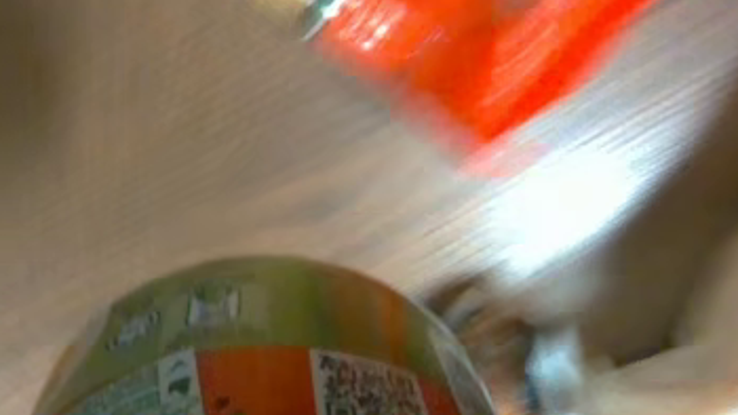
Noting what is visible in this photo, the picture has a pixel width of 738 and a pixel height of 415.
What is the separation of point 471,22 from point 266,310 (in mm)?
98

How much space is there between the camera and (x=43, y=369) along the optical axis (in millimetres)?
199

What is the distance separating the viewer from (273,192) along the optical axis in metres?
0.197

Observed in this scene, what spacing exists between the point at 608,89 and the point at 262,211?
0.105 metres

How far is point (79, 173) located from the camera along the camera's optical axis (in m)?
0.183

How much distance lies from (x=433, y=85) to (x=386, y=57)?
0.042ft

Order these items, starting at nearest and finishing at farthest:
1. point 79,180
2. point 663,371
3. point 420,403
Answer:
point 420,403, point 79,180, point 663,371

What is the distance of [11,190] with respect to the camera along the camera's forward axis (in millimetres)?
181

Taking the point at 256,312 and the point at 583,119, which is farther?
the point at 583,119

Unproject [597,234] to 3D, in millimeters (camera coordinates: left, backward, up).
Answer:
(-70, -223, -9)

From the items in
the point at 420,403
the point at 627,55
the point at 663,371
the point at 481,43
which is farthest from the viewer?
the point at 663,371

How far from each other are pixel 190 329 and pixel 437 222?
138mm

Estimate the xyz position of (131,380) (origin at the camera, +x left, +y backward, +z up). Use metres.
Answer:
(0.027, -0.073, -0.019)

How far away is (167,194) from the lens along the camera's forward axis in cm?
19.0

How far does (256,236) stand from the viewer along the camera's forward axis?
200mm

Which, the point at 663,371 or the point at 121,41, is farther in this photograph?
the point at 663,371

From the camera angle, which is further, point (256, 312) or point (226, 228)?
point (226, 228)

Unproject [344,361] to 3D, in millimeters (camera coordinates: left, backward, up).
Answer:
(3, -76, -17)

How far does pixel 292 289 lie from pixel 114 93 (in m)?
0.117

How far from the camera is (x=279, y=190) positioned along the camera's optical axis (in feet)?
0.646

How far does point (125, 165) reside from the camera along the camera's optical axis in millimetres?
185

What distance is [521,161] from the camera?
0.686 feet
